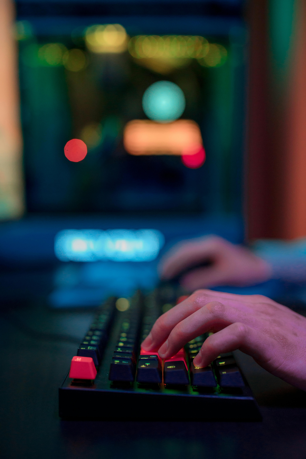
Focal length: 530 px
How wide does the backlit key at (202, 376) measure, in cm? Just the number.
1.6

What's the black keycap at (230, 377)'s width, in cm? Just the number.
1.6

How far does the monitor screen at (131, 116) sit from the backlit key at (202, 376), in cm? Just the number.
65.8

Which of the monitor screen and the black keycap at (230, 377) is at the greater distance from the camera?
monitor screen

